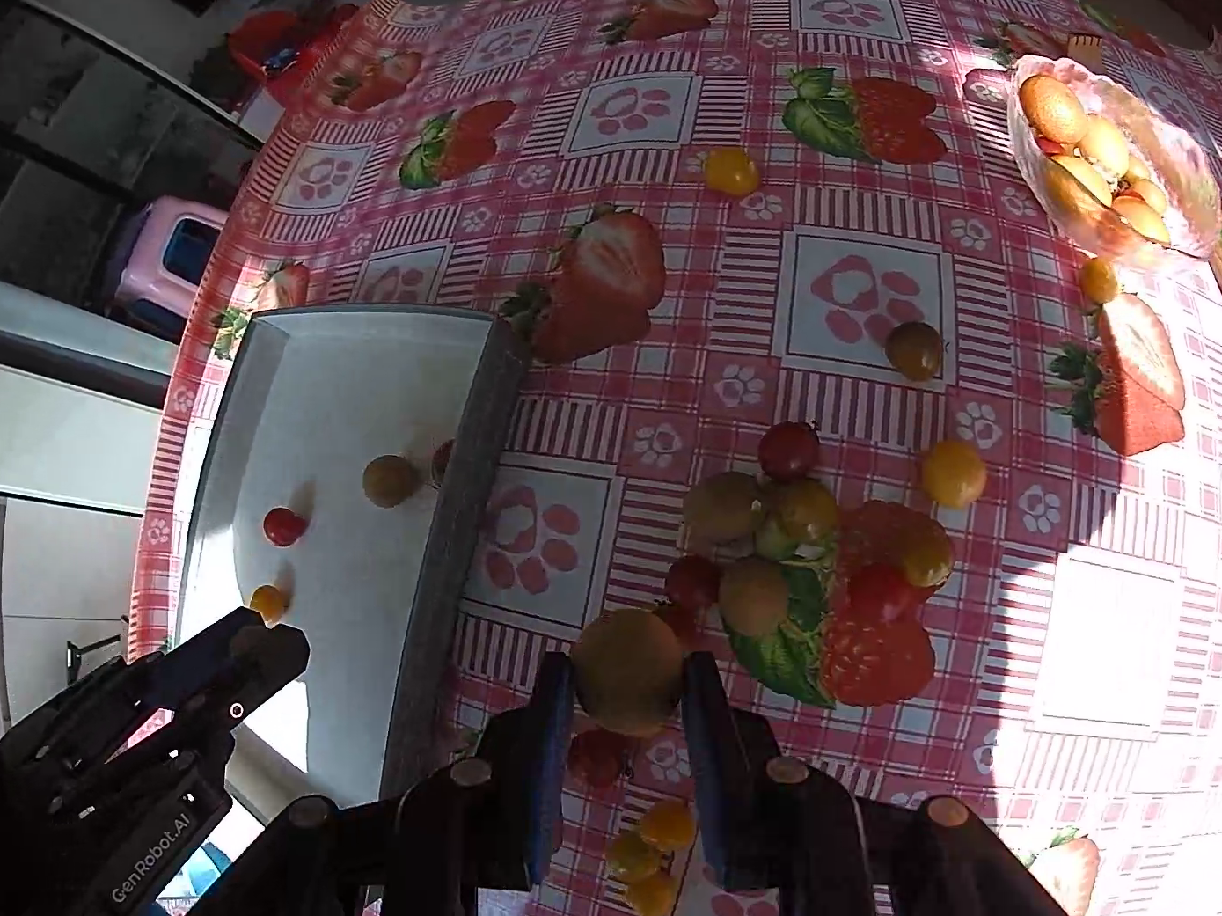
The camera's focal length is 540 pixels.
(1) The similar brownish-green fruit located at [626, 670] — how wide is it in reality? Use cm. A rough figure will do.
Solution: I'd put it at 2 centimetres.
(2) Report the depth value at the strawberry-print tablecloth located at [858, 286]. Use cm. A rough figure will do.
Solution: Looks like 19 centimetres.
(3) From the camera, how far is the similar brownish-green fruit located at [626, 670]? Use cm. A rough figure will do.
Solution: 11 centimetres.
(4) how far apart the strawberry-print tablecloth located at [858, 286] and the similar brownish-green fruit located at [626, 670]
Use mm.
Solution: ~179 millimetres
